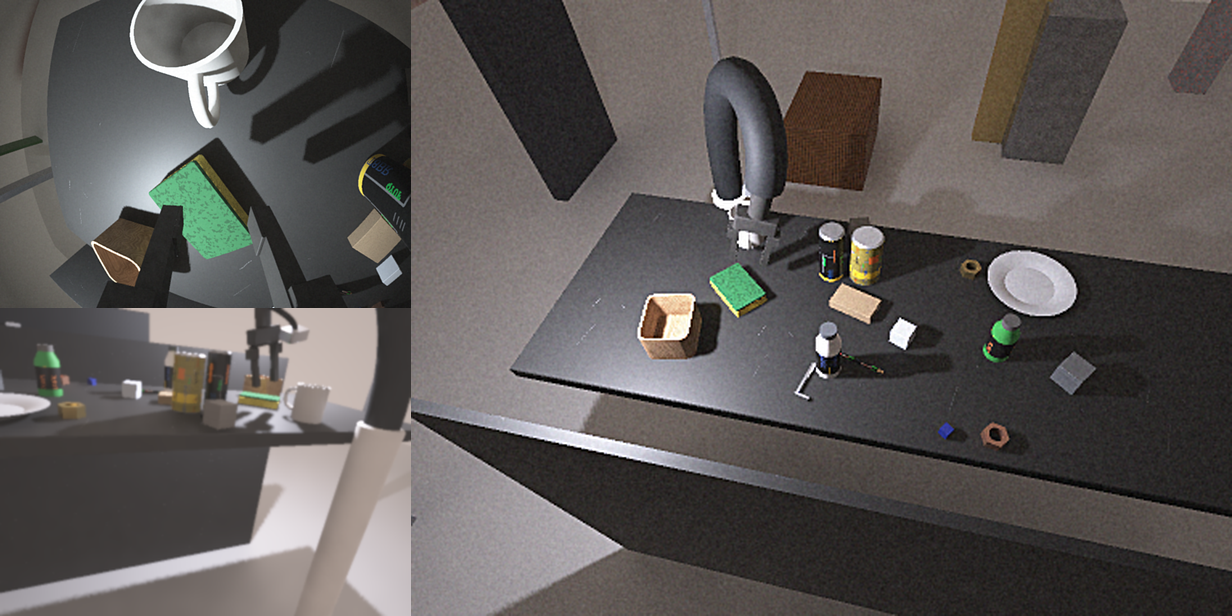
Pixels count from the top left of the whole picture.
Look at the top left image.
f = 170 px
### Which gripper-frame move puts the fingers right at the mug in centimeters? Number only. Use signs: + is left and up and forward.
(+2.2, +14.4, +7.5)

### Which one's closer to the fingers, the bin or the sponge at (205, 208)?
sponge

